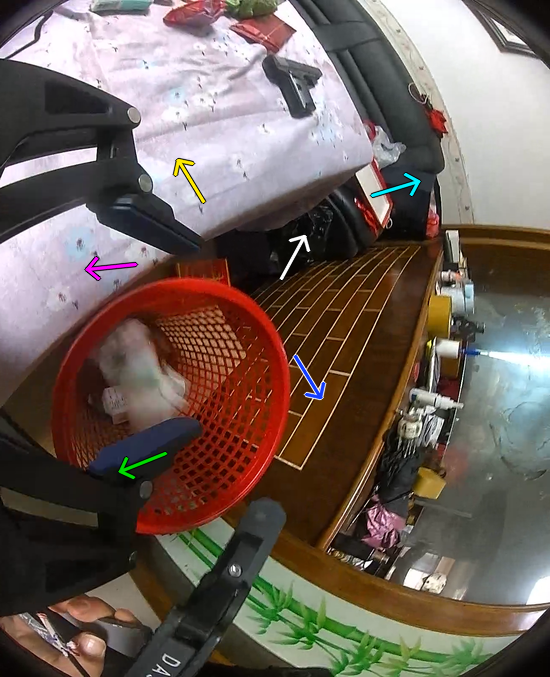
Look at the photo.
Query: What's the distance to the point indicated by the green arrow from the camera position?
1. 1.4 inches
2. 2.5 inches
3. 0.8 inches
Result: 2
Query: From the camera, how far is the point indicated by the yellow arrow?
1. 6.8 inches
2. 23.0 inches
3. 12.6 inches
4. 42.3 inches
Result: 1
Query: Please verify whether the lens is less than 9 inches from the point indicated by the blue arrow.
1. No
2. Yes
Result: 1
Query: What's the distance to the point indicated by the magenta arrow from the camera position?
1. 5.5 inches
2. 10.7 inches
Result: 1
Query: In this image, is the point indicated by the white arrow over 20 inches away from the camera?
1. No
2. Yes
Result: 2
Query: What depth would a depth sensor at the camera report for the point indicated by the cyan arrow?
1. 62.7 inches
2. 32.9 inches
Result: 2
